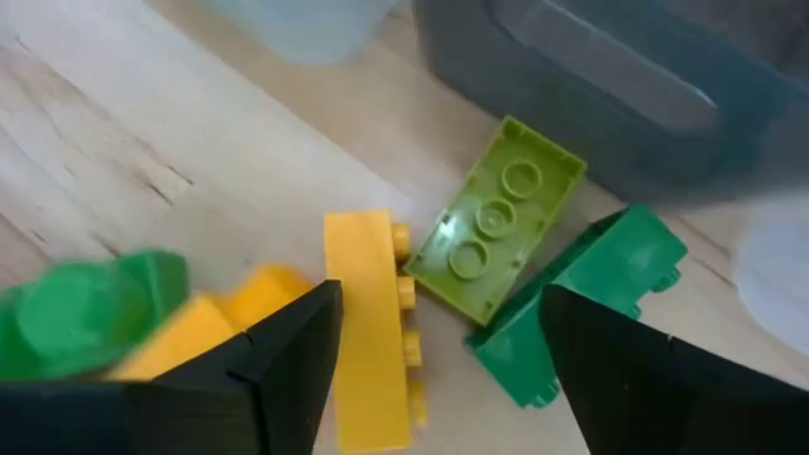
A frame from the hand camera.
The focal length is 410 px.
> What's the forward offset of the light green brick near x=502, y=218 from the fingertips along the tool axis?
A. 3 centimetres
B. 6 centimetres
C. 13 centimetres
A
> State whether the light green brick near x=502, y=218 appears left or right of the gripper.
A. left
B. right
B
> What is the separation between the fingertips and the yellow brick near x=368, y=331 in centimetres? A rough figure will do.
2 centimetres
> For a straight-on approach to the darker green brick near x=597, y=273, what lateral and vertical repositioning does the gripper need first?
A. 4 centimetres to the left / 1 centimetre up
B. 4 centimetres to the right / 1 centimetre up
B
